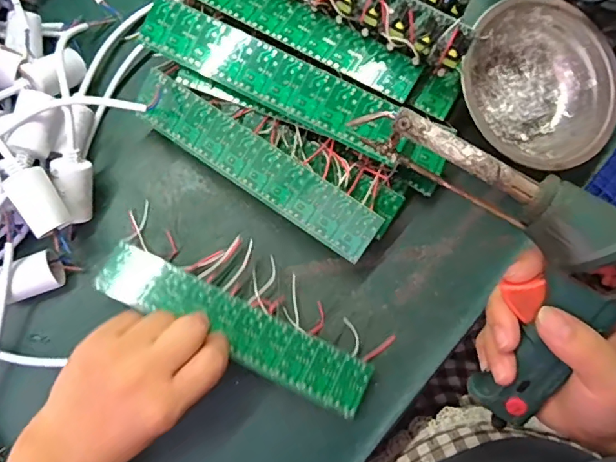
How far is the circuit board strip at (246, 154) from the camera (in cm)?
36.0
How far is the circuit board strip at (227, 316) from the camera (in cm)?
35.2
